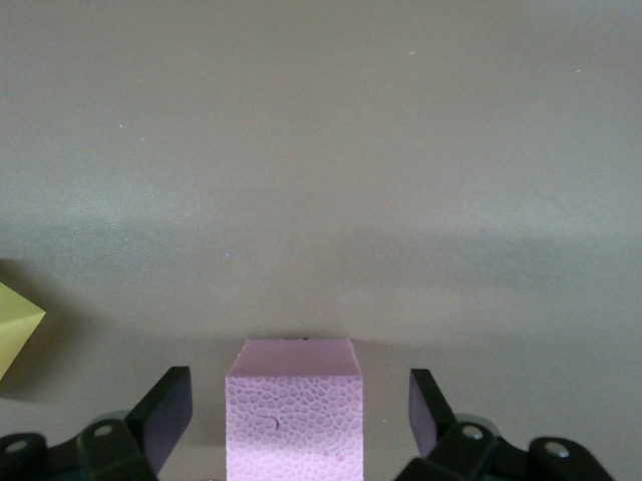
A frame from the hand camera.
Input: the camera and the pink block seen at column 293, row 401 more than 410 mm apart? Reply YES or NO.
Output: NO
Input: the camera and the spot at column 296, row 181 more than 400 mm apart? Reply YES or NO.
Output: NO
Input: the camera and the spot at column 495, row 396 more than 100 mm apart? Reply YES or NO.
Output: YES
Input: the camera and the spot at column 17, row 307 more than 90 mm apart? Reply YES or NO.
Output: YES
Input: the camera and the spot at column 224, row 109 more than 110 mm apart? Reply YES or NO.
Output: YES
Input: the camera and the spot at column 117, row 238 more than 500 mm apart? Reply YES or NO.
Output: NO
